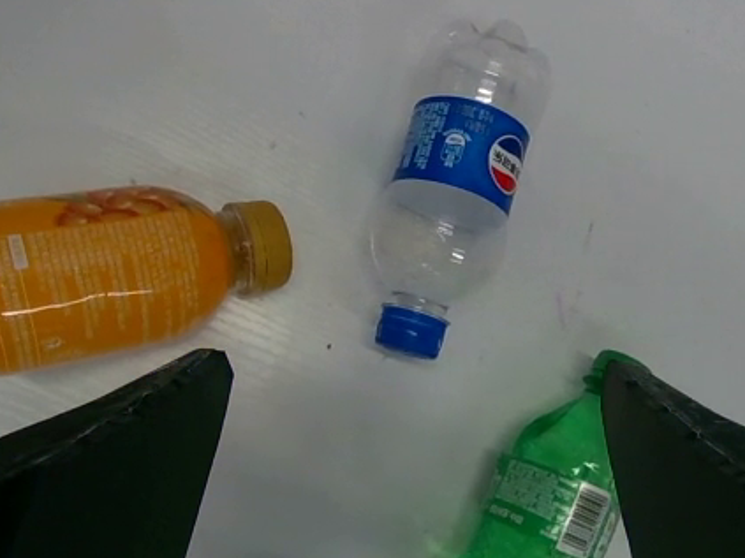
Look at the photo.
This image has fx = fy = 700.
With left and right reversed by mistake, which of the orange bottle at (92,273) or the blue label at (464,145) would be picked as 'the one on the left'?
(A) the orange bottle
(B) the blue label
(B)
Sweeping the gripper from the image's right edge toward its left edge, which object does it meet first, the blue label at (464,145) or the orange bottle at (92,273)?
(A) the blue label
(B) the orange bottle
(A)
